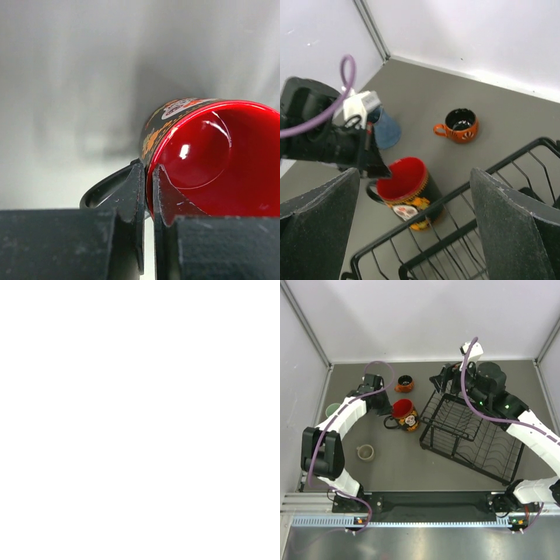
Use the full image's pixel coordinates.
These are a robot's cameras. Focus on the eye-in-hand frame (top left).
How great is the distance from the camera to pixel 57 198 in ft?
0.793

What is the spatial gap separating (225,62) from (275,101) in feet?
0.313

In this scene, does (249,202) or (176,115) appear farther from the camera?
(249,202)

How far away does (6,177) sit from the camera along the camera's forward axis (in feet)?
0.715

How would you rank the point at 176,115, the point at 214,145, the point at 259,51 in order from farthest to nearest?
the point at 259,51
the point at 214,145
the point at 176,115

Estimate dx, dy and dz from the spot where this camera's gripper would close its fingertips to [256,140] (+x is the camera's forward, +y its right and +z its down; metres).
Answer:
(0.029, 0.087, -0.019)

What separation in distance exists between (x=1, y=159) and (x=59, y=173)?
0.053 m

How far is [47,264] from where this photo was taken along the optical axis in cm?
3.0

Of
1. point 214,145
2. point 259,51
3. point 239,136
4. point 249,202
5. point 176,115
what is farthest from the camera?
point 259,51

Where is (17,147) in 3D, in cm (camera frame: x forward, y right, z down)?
(21.0, -11.2, 0.7)

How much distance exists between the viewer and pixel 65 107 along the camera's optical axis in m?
0.209

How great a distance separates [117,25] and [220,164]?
6.25 inches

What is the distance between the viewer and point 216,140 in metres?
0.222

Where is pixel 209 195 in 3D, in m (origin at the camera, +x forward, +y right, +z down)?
(0.206, 0.064, 0.051)

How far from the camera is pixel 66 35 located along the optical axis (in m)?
0.188

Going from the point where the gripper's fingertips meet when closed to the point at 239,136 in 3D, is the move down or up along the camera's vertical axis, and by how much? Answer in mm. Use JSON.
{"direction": "up", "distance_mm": 23}

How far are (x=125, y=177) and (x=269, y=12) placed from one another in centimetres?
22.8

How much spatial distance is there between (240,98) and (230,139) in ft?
0.237

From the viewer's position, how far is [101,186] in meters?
0.161

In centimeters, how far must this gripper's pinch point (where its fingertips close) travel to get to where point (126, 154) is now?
9.9

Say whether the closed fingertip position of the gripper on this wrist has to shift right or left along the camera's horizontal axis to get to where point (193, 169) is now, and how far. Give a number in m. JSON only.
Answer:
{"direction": "right", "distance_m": 0.048}

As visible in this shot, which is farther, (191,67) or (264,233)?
(191,67)

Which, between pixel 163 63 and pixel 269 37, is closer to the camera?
pixel 163 63

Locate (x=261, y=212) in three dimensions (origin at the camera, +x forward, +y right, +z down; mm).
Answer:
(164, 90, 53)

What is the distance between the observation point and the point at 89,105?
0.215 meters

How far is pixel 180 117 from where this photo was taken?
0.137 m

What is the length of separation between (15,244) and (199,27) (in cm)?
23.4
